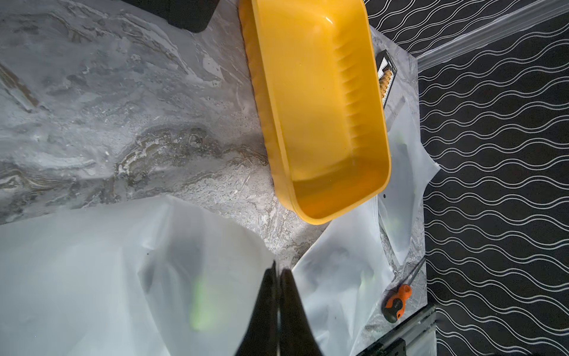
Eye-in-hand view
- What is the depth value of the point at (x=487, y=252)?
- Approximately 52.1 centimeters.
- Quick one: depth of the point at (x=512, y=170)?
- Its depth is about 49.3 centimeters.
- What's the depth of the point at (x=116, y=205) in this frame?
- Its depth is about 21.5 centimeters.
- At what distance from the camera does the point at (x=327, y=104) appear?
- About 39.5 centimeters from the camera.
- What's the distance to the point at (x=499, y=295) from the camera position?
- 49.9 centimeters from the camera.
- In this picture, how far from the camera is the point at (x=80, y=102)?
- It's 20.2 centimeters away.
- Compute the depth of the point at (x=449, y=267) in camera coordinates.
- Close to 58.6 centimeters.
